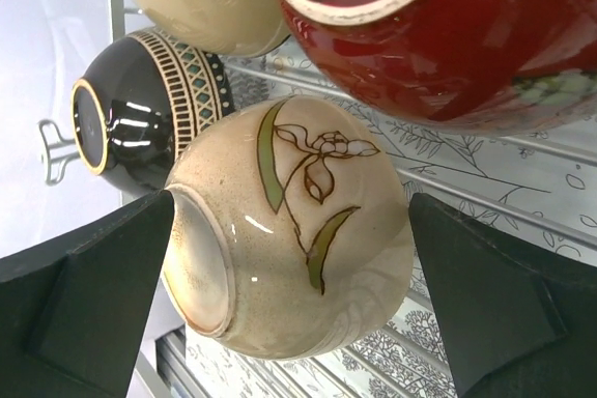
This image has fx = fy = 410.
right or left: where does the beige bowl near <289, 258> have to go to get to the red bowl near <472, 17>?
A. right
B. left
A.
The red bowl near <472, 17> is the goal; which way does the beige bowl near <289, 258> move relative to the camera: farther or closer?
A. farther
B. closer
B.
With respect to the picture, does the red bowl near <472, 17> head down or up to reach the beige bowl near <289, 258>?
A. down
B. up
A.
